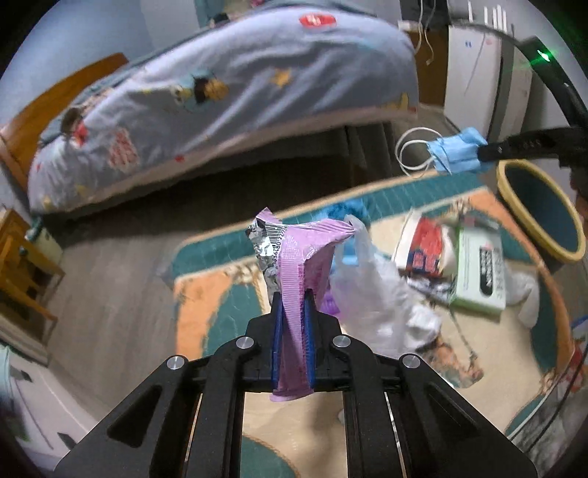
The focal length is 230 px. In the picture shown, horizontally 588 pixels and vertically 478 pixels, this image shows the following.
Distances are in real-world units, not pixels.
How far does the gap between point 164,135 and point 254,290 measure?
50.4 centimetres

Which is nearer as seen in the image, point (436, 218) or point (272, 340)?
point (272, 340)

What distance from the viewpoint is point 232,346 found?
73 millimetres

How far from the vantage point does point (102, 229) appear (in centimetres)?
81.2

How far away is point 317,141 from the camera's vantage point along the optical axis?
49.3 centimetres

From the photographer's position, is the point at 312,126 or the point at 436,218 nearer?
the point at 436,218

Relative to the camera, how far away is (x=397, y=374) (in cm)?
6.3

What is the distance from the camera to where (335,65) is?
0.32m

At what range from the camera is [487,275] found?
18.4 centimetres

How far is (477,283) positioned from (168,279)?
0.44 metres

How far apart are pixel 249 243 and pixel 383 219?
17.8cm

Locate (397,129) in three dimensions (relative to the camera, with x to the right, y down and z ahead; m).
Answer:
(0.477, -0.523, 0.873)

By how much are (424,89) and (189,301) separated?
154.4cm

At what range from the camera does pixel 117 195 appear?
2.232ft

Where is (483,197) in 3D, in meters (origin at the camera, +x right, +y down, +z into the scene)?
(0.310, -0.074, 0.269)

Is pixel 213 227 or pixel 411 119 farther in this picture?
pixel 213 227

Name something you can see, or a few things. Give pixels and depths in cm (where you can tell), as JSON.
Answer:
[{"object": "clear plastic bag", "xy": [371, 291]}, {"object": "crumpled purple wrapper", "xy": [298, 257], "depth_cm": 11.3}]

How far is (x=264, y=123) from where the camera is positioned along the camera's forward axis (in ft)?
1.39
